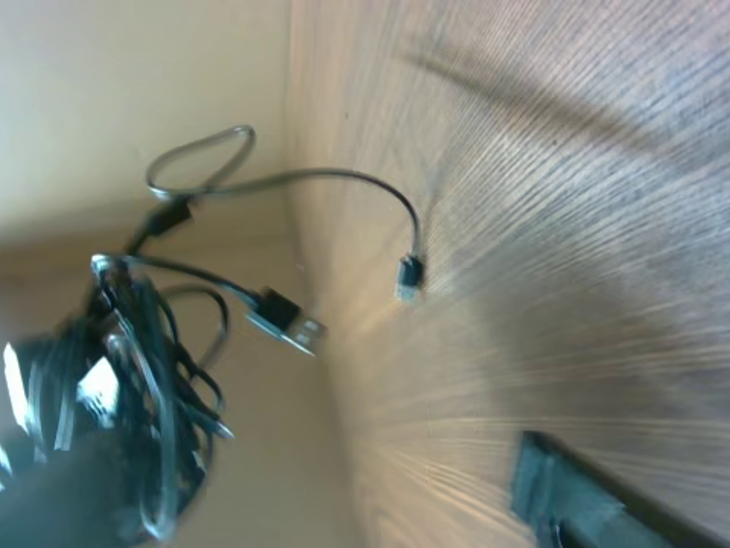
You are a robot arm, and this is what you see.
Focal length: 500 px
How far into the scene is the spot at pixel x=225, y=117, counting from the camera? Report lengths in cm. Roughly is fine. Write numbers in words.

Seventy-three centimetres.

How far into the scene is the spot at pixel x=522, y=149, counting from the camera? Report lengths in cm. Roughly is fine. Write numbers in words.

Twenty centimetres.

How far into the scene is the spot at pixel x=657, y=373, counting from the camera? Report lengths in cm. Roughly is fine. Write numbers in words.

Sixteen centimetres.

How far into the scene is the spot at pixel x=446, y=312, counting from the camera? Report lengths in cm. Roughly is fine. Write numbers in words.

Thirty-one centimetres.

How far into the scene is the spot at pixel x=536, y=283, counting from the camera? Report lengths in cm. Roughly is fine. Write numbers in words.

Twenty-one centimetres.

How far into the scene is the spot at pixel x=41, y=192, counting from the camera? Report lengths in cm. Roughly is fine. Write numbers in words.

Seventy-nine centimetres.

How far into the scene is the spot at pixel x=616, y=469, counting from the camera? Report lengths in cm. Roughly is fine. Write numbers in words.

Nineteen centimetres.

